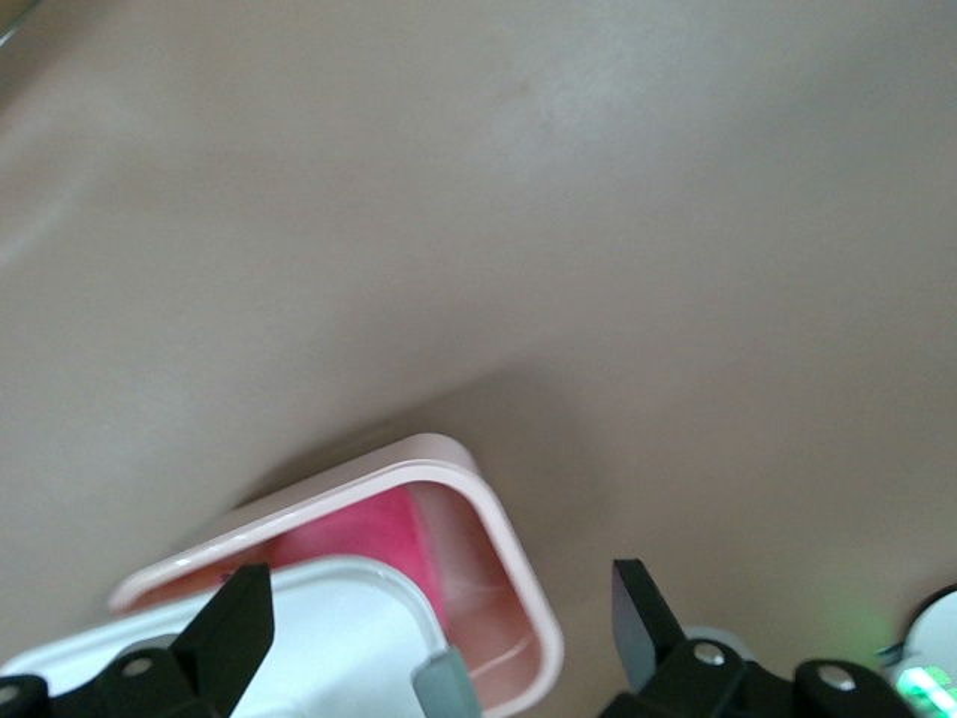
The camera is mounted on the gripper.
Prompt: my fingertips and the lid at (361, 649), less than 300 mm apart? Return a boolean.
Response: True

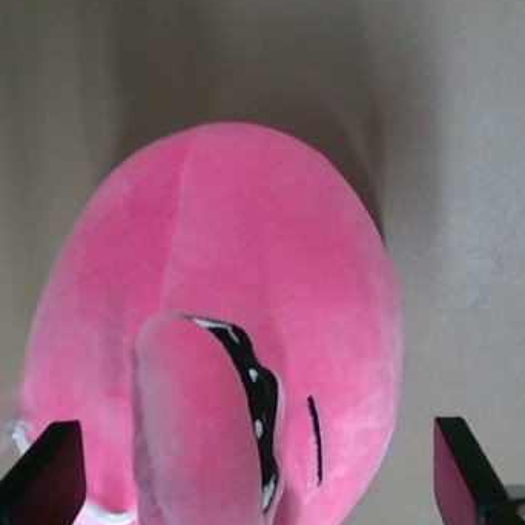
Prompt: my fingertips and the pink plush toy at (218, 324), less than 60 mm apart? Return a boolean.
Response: True

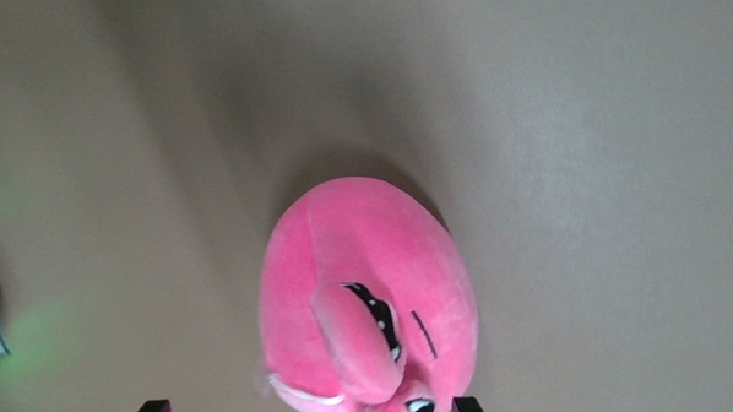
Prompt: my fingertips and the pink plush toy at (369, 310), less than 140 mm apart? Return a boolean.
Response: True

